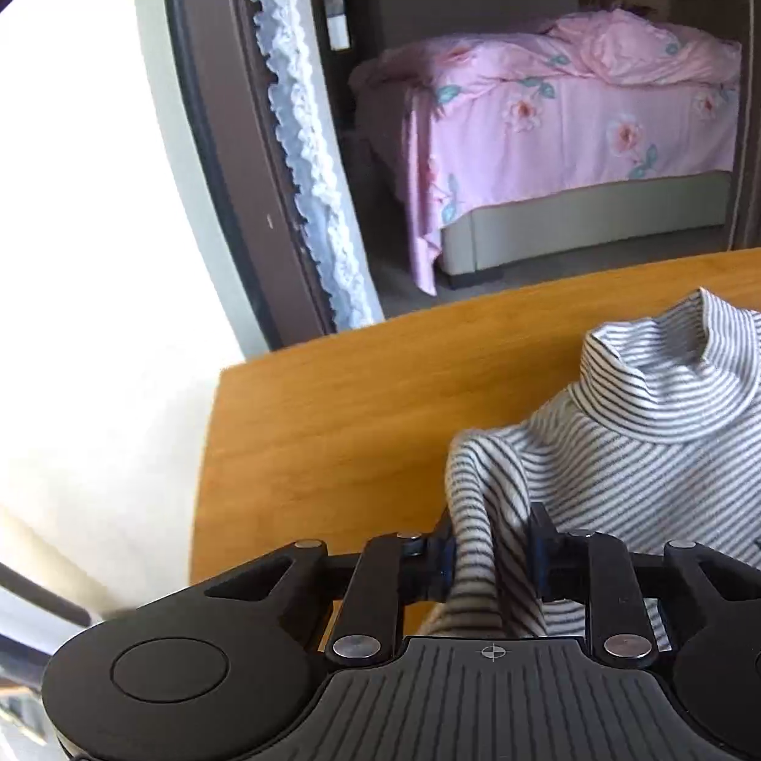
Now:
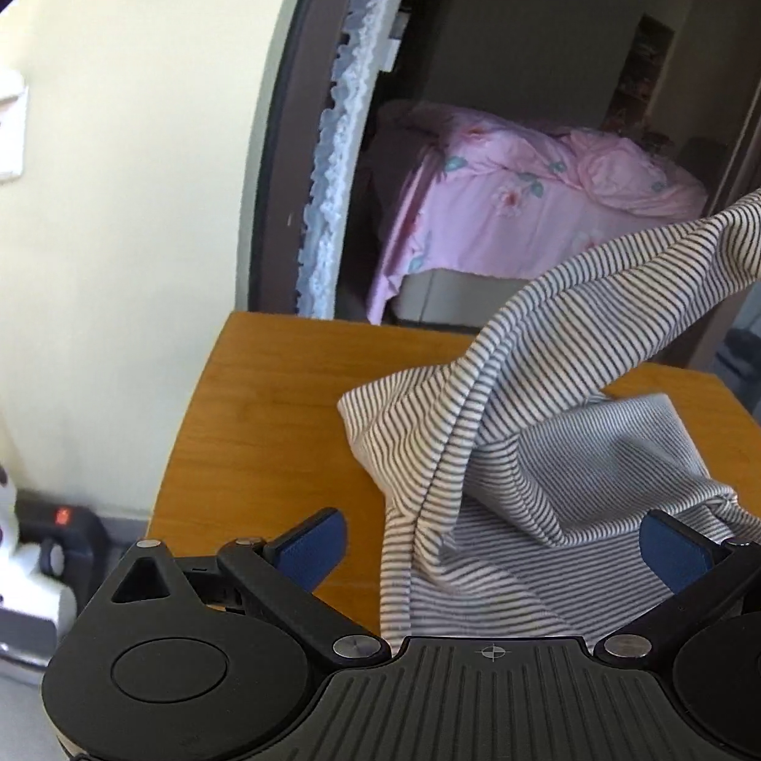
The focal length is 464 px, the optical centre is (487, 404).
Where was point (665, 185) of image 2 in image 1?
[678, 45]
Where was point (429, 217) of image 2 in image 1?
[443, 159]
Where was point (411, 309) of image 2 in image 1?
[463, 261]
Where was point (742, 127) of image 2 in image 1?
out of view
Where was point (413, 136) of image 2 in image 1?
[392, 86]
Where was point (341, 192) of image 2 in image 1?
[331, 168]
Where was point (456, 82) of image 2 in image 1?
[416, 26]
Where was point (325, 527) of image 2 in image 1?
on the gripper
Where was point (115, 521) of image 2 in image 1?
hidden
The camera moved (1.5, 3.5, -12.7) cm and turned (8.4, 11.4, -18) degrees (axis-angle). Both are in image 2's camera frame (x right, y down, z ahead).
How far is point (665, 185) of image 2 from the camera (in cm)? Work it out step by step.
Same point in image 1: (678, 45)
Lens distortion: too large to triangulate
Estimated depth ≈ 115.6 cm
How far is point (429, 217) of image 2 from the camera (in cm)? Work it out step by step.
Same point in image 1: (443, 159)
Lens distortion: too large to triangulate
Estimated depth ≈ 107.5 cm
